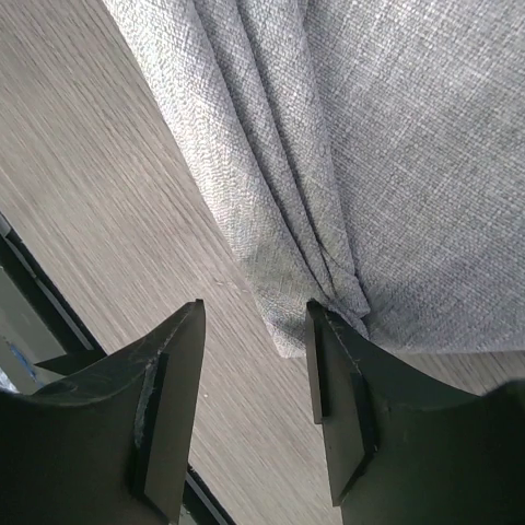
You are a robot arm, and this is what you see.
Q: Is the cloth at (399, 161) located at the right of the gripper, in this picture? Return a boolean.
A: true
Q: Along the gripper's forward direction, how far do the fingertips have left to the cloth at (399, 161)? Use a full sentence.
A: The forward offset of the cloth at (399, 161) from the gripper's fingertips along the gripper's pointing direction is 15mm.
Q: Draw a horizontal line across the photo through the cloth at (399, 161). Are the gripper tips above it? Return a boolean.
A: False.
